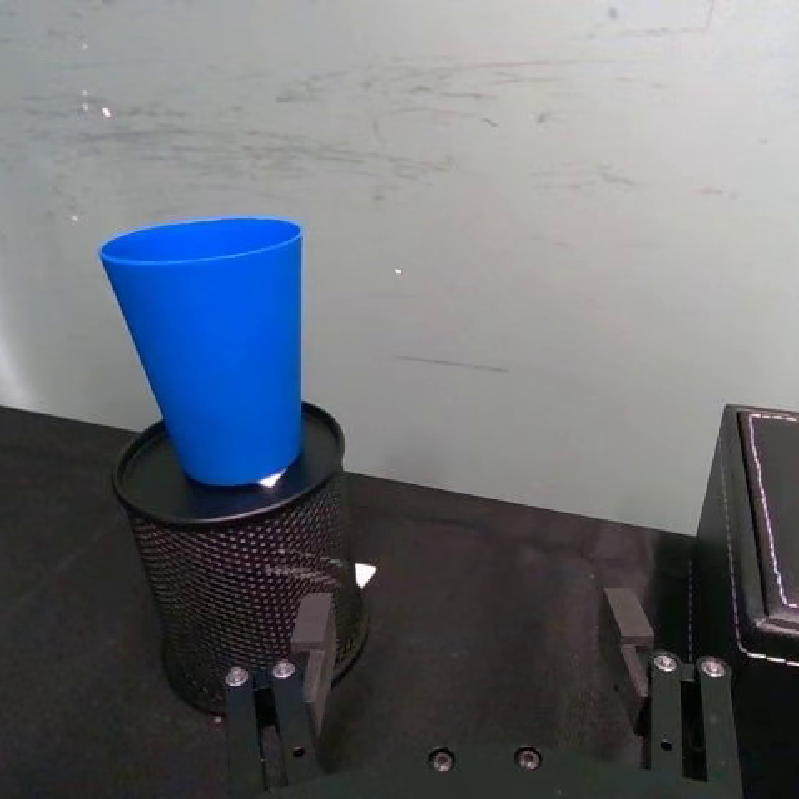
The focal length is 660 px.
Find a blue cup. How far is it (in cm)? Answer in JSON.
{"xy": [208, 290], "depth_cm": 18.7}
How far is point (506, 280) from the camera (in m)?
0.590
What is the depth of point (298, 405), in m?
0.236
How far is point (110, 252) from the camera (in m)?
0.203
